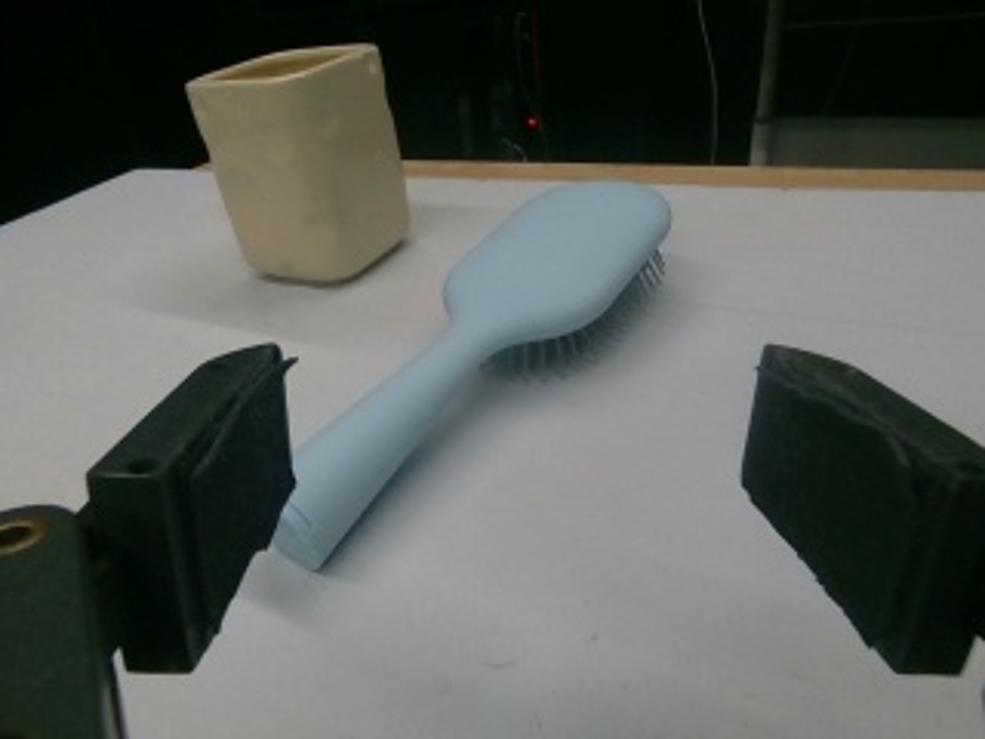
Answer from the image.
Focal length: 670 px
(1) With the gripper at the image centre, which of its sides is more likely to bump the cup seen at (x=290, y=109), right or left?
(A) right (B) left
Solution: B
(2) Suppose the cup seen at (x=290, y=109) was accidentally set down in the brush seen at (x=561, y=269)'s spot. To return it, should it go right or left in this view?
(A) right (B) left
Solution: B
